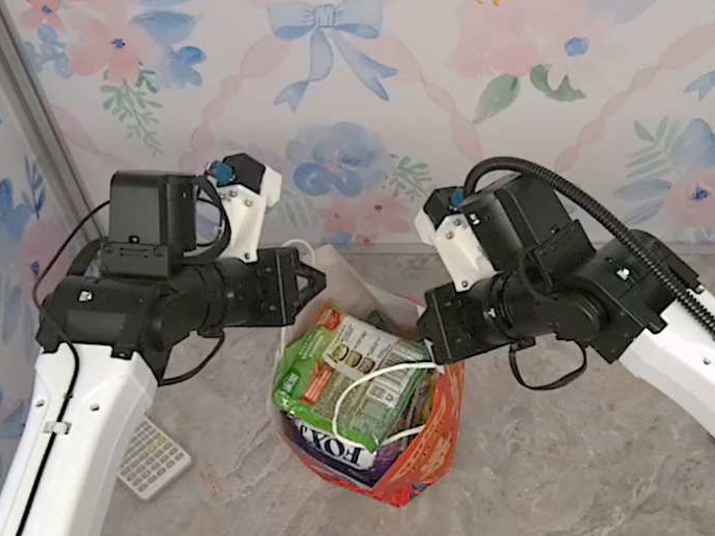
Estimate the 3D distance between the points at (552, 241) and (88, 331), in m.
0.32
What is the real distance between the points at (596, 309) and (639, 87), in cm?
65.0
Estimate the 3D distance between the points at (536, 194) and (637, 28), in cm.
54.4
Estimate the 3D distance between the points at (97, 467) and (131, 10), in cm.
70.6
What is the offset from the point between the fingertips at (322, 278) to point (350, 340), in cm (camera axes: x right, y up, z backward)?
2.3, -6.0, -3.6
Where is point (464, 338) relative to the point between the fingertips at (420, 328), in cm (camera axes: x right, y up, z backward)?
3.8, -0.9, 9.5
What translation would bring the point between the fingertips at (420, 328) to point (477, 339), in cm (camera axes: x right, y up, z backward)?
5.0, -1.0, 9.4
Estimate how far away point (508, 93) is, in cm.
106.4
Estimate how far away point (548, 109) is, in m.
1.08
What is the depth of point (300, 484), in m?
0.97
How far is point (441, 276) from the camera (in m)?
1.20
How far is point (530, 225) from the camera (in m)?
0.56
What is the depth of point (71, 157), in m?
1.13
